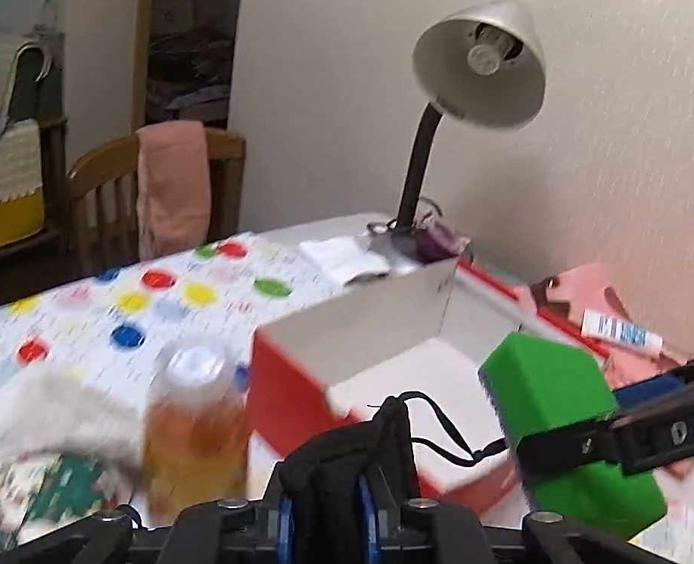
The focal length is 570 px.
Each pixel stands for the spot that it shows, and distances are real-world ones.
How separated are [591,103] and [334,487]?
761 millimetres

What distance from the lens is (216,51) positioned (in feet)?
10.75

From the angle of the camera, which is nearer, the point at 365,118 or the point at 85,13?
the point at 365,118

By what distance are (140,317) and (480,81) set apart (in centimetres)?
44.4

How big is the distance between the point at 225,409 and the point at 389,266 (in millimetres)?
496

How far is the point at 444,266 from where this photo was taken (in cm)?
59.6

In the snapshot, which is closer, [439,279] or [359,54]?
[439,279]

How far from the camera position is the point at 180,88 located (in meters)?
3.14

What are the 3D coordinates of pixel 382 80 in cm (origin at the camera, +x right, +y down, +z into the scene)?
(6.3, -35.2, 94.5)

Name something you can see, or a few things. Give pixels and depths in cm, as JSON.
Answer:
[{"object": "black face mask", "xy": [357, 452], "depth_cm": 12.1}, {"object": "desk", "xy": [91, 320], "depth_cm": 57.4}, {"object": "red box", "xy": [325, 396], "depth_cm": 39.0}, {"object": "green sponge", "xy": [560, 387], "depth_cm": 23.5}]

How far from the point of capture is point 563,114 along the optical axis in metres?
0.76

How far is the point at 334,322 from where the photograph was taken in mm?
505

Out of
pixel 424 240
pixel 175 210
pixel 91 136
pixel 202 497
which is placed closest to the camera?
pixel 202 497

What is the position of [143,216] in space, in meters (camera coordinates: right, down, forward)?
(-0.419, -0.142, 1.117)

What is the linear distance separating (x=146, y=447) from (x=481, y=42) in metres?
0.48

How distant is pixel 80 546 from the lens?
0.248 feet

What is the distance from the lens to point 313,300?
0.68 meters

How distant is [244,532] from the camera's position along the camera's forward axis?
9.2 cm
